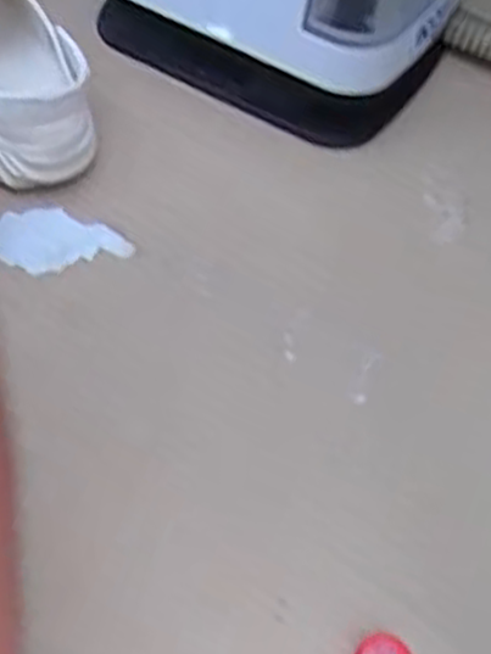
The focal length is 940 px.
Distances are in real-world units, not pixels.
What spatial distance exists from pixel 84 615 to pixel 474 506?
0.228m

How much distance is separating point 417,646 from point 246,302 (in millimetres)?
235

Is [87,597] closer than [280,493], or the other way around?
[87,597]

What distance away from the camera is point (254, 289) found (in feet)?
2.032

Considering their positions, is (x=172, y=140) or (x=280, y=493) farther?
(x=172, y=140)

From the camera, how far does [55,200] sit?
63.1 centimetres

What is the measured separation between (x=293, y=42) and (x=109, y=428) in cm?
29.0

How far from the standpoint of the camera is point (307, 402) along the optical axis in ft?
1.893

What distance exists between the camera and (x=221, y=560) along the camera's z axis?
50.4 cm

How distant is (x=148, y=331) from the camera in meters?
0.592

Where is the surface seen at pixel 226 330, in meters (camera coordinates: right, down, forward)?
(-0.013, 0.002, 0.598)

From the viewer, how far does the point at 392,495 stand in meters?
0.544

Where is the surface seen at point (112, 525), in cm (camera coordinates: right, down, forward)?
(-7.2, 10.7, 50.5)

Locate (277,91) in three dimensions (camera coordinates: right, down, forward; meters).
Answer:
(0.022, -0.168, 0.679)

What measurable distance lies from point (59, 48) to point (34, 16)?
3.1 centimetres

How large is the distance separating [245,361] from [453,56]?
33.2 centimetres

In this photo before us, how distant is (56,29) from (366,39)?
0.688 feet

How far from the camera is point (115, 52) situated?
28.68 inches

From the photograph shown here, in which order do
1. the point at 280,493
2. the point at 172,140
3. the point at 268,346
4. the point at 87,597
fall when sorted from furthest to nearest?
the point at 172,140
the point at 268,346
the point at 280,493
the point at 87,597

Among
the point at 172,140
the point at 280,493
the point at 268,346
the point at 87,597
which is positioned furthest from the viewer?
the point at 172,140

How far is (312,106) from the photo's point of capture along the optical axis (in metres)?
0.674

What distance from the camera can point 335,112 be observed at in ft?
2.199

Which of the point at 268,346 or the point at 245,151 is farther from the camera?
the point at 245,151
